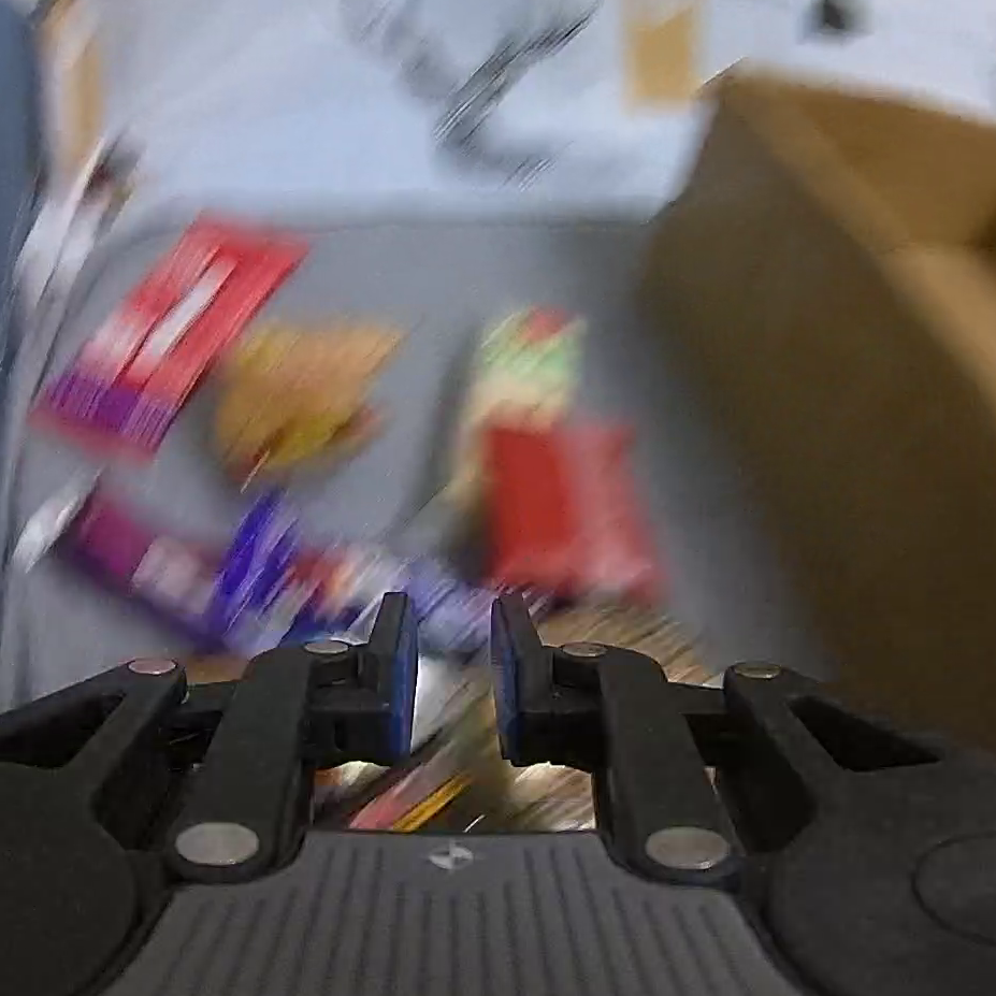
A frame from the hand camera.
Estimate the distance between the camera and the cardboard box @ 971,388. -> 20.7 cm
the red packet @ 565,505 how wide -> 5.1 cm
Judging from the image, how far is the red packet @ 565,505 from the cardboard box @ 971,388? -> 13.6 cm
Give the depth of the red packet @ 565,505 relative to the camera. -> 25.6 cm
